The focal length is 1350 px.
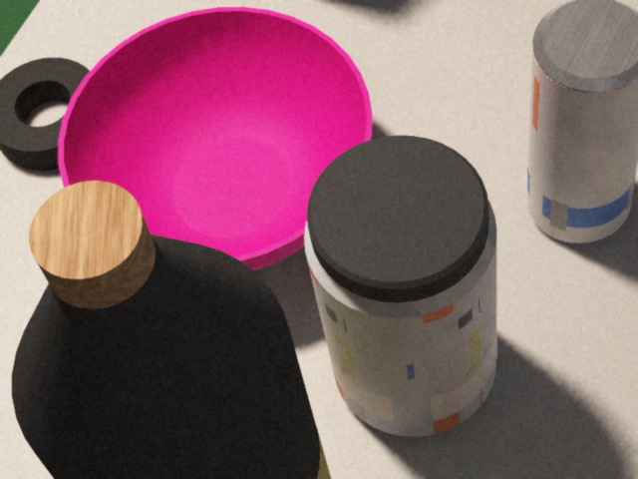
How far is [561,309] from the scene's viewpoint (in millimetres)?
670

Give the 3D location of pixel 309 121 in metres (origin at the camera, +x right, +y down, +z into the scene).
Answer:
(-0.005, -0.064, 0.730)

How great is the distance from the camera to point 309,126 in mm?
729

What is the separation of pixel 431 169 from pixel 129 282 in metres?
0.22

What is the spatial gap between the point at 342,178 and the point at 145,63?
0.22 meters

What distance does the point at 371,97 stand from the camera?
751 mm

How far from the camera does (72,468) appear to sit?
1.293 feet

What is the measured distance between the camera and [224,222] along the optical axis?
71.4cm

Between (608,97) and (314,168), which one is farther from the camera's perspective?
(314,168)

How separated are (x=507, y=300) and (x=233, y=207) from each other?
0.15 metres

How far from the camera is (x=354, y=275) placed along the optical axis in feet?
1.72

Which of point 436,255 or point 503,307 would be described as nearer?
point 436,255

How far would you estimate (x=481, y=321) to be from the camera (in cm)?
57.3

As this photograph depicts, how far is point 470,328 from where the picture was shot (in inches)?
22.26

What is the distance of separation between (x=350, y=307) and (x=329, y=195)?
1.83 inches

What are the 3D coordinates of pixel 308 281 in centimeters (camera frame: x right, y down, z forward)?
(-0.5, 2.2, 69.4)

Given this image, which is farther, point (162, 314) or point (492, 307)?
point (492, 307)
